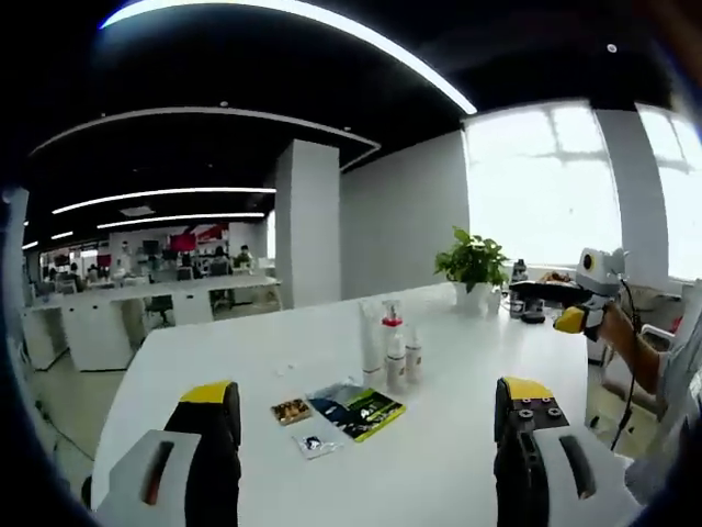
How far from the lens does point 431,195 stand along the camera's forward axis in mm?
2578

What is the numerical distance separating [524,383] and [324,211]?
2715 mm

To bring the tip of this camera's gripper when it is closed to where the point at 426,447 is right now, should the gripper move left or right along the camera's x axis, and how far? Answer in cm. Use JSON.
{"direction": "right", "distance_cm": 9.7}

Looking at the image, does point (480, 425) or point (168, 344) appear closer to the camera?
point (480, 425)

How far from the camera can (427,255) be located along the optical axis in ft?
8.770

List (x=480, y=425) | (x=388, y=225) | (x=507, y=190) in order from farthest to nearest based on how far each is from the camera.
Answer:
(x=388, y=225) → (x=507, y=190) → (x=480, y=425)

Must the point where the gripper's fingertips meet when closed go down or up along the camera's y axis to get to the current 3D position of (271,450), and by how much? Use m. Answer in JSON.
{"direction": "down", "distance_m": 0.206}

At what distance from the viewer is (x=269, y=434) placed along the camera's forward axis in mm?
289

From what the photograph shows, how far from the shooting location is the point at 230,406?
3.04 inches

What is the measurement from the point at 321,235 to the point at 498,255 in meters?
2.023

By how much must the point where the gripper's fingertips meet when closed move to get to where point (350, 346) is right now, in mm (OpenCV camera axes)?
(-31, 156, 541)

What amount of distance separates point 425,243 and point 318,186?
1434 mm

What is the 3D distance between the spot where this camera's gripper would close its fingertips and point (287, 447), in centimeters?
27.1

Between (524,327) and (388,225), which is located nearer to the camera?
(524,327)

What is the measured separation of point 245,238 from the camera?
14.186ft

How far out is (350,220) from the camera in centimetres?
365.6

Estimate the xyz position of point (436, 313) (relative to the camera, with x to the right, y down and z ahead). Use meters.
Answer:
(0.321, 0.160, 0.965)

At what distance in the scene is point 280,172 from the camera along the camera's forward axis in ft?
8.572

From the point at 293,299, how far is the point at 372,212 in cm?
171.6

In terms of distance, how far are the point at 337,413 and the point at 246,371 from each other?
27.2 cm

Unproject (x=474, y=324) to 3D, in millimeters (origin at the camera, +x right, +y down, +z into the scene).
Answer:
(424, 181, 793)

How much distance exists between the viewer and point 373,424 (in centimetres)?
32.5

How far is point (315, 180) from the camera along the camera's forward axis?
100.29 inches

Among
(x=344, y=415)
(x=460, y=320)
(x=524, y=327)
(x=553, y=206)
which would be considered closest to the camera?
(x=344, y=415)

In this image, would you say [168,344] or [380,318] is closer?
[380,318]

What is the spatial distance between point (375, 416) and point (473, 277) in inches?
32.20

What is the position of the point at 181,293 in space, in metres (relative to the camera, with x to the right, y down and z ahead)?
(-1.653, 0.158, 1.657)
